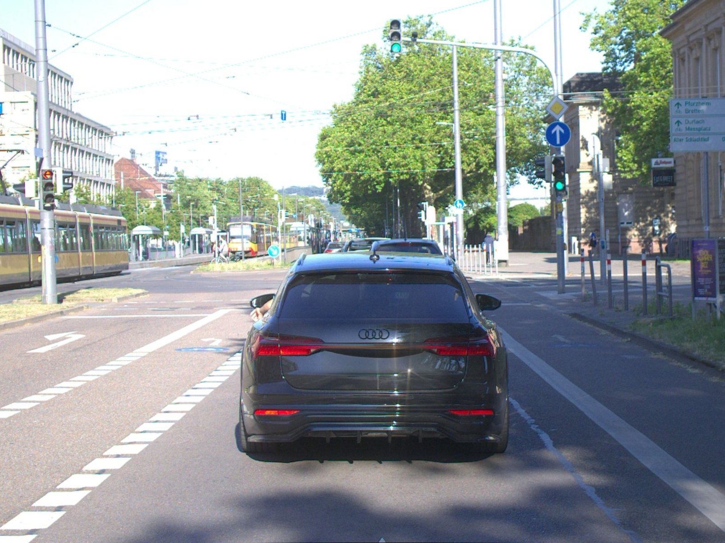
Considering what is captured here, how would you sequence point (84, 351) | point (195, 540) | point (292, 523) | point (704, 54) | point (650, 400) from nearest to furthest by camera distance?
point (195, 540) → point (292, 523) → point (650, 400) → point (84, 351) → point (704, 54)

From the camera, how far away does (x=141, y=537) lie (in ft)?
25.8

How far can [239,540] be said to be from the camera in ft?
25.4

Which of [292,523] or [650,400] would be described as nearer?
[292,523]

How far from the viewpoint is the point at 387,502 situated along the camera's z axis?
9033mm

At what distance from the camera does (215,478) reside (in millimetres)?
9817

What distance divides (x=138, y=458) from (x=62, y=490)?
1268 mm

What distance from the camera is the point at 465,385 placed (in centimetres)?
985

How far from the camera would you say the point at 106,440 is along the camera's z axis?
1168cm

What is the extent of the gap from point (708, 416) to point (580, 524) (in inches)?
198

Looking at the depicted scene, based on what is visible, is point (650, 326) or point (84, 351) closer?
point (84, 351)

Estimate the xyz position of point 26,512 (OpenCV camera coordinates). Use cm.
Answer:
(-187, 133, 868)

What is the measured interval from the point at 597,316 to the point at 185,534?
63.1ft

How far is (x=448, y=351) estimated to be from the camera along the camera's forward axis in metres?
9.75

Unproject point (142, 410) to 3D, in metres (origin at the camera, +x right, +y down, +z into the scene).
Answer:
(-1.94, 1.22, 13.74)

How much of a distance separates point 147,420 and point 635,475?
465 centimetres

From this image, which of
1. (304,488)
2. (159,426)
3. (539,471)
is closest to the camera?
(304,488)

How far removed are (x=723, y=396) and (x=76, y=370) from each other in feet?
24.0

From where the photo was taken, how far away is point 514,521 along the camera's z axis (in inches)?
336

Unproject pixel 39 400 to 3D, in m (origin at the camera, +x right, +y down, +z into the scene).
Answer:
(-3.01, 1.19, 14.46)

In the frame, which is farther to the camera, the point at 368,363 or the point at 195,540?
the point at 368,363

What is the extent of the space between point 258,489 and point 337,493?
1.62ft

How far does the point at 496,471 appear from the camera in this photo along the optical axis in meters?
10.1
